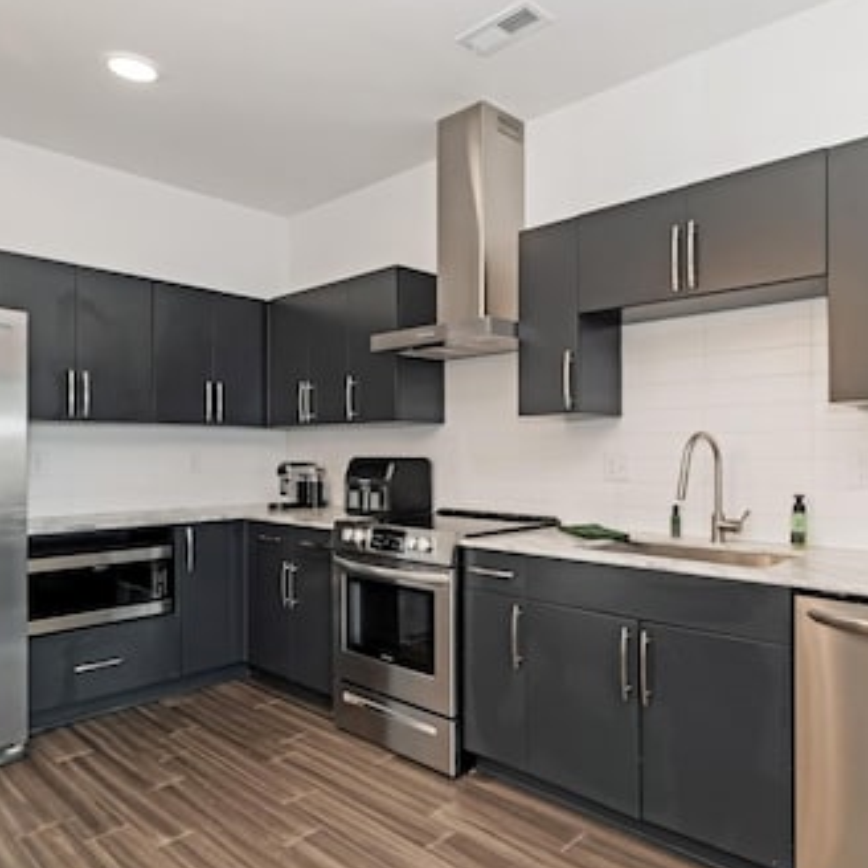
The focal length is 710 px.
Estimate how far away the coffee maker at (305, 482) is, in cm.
449.6
